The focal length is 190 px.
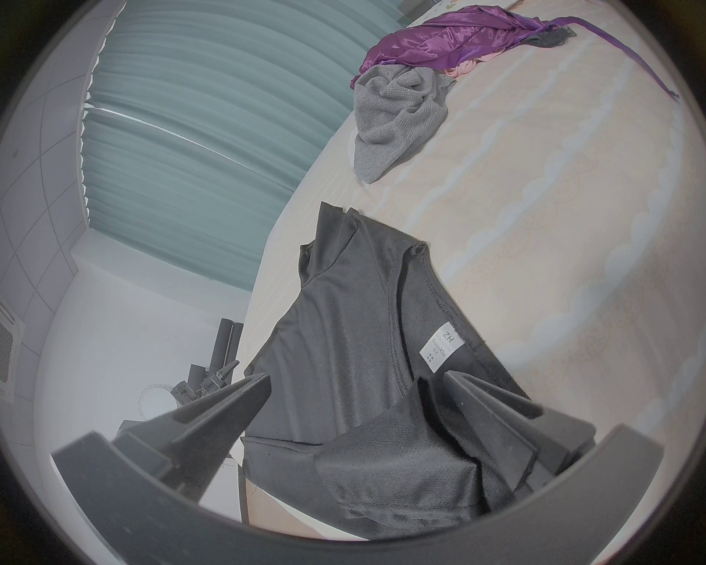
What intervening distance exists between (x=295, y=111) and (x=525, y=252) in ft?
5.189

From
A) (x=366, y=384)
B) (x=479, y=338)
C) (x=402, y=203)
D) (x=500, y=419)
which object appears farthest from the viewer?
(x=402, y=203)

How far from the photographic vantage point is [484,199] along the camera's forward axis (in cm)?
12.9

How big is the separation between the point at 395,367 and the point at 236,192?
6.132 ft

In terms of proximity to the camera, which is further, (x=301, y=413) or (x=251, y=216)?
(x=251, y=216)

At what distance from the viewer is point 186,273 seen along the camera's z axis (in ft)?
6.642

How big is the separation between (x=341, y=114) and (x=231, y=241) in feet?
5.367

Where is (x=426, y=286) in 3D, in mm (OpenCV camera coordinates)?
(60, 3, 148)

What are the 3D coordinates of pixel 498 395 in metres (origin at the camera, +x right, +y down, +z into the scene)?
(0.059, 0.046, 0.058)

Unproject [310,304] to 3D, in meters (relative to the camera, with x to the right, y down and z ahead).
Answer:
(-0.070, 0.035, 0.307)

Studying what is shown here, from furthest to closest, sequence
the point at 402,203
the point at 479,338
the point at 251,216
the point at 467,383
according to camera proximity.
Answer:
the point at 251,216
the point at 402,203
the point at 479,338
the point at 467,383

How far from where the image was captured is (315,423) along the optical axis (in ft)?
0.638

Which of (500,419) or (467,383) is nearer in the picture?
(500,419)

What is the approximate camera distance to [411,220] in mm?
191

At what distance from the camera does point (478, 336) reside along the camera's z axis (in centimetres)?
10.5

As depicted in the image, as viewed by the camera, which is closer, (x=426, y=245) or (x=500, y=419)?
(x=500, y=419)

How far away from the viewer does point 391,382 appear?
143mm

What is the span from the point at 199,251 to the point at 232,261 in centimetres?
42.7

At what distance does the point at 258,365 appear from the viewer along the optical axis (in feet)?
1.466

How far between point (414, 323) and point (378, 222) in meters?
0.136

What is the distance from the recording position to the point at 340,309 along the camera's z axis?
236mm

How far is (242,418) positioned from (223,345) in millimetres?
2444

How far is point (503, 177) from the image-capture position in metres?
0.118
